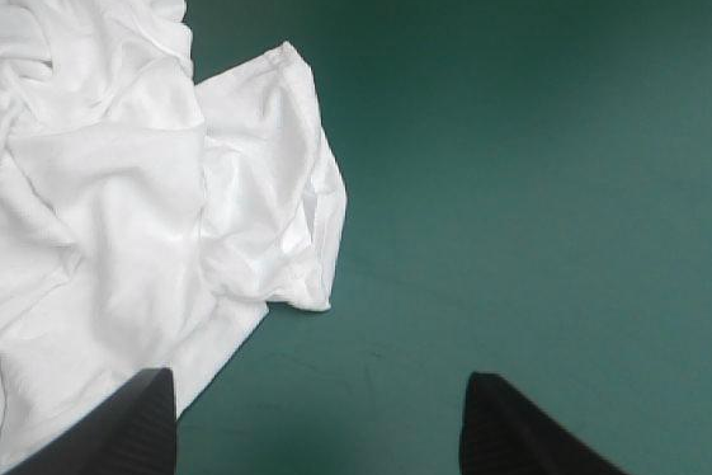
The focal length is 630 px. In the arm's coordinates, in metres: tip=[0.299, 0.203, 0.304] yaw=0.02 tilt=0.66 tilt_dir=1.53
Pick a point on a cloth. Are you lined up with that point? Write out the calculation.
Cloth: at (113, 212)
Going straight down, the gripper lands at: (293, 429)
Gap right in the image ≈ -0.095 m
Gap up in the image ≈ 0.104 m
Image right, in the arm's axes = (cos(yaw), sin(yaw)) = (cos(0.02), sin(0.02)) = (1.000, 0.020)
Image up, in the arm's axes = (-sin(yaw), cos(yaw)) = (-0.020, 1.000)
Move = gap right * image right + gap up * image up = -0.095 * (1.000, 0.020) + 0.104 * (-0.020, 1.000) = (-0.097, 0.102) m
Target = tip + move = (0.299, 0.203) + (-0.097, 0.102) = (0.202, 0.305) m
Length of the move = sqrt((-0.097)^2 + 0.102^2) = 0.141 m
Lined up (within 0.02 m)? 0.141 >= 0.02, so no
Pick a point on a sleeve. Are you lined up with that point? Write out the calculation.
Sleeve: at (273, 212)
Going straight down, the gripper lands at: (293, 429)
Gap right in the image ≈ -0.015 m
Gap up in the image ≈ 0.117 m
Image right, in the arm's axes = (cos(yaw), sin(yaw)) = (cos(0.02), sin(0.02)) = (1.000, 0.020)
Image up, in the arm's axes = (-sin(yaw), cos(yaw)) = (-0.020, 1.000)
Move = gap right * image right + gap up * image up = -0.015 * (1.000, 0.020) + 0.117 * (-0.020, 1.000) = (-0.017, 0.117) m
Target = tip + move = (0.299, 0.203) + (-0.017, 0.117) = (0.282, 0.320) m
Length of the move = sqrt((-0.017)^2 + 0.117^2) = 0.118 m
Lined up (within 0.02 m)? 0.118 >= 0.02, so no
